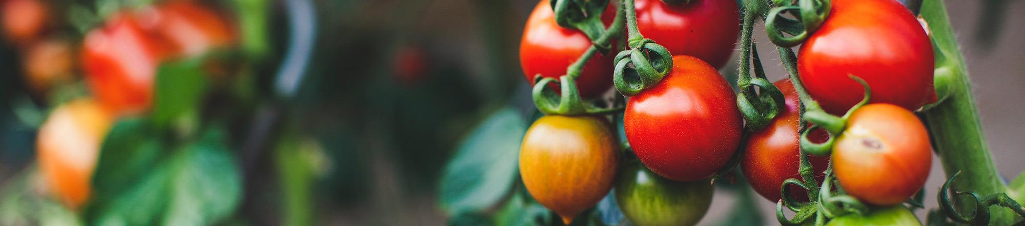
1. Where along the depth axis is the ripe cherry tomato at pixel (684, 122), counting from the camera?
About 25 cm
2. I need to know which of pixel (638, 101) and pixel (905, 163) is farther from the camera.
Pixel (638, 101)
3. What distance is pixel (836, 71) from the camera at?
About 23 cm
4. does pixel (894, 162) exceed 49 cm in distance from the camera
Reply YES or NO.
NO
